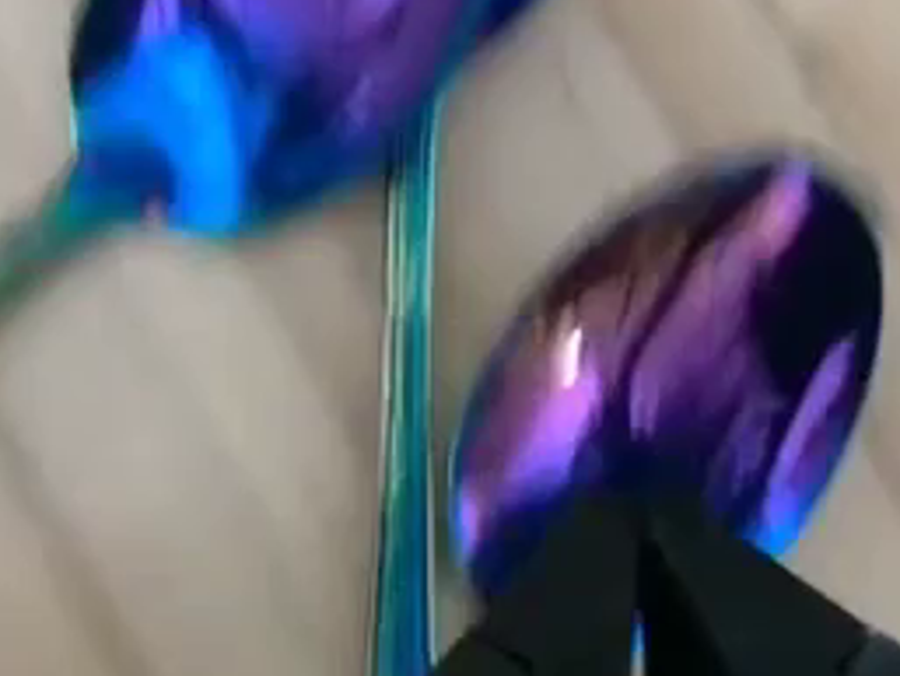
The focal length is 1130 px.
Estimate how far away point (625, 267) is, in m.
0.128
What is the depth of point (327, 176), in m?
0.133
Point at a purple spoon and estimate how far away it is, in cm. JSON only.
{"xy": [688, 348], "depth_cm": 12.5}
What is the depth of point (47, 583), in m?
0.139
